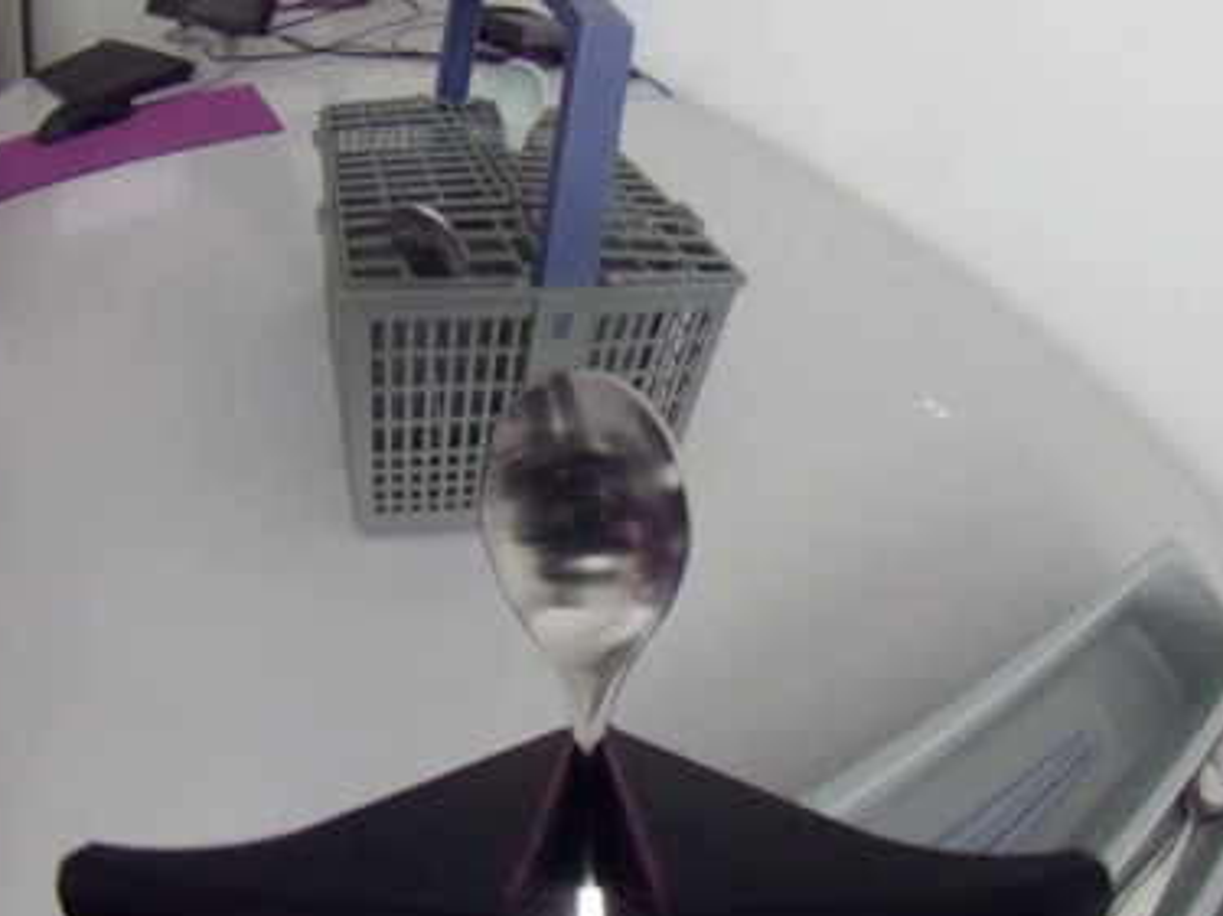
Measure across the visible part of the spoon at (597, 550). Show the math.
Actual span ~ 2.5 cm
Opposite edges: (508, 593), (687, 507)
Span in pixels = sqrt((687 - 508)**2 + (593 - 507)**2) = 199 px
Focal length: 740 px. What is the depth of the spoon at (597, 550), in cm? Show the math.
Depth = focal length * actual span / span in pixels = 740 * 2.5 / 199 = 9.3 cm
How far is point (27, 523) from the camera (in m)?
0.27
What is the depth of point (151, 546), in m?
0.28
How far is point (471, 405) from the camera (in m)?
0.27
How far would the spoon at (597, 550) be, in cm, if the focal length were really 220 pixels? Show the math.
Depth = focal length * actual span / span in pixels = 220 * 2.5 / 199 = 2.8 cm
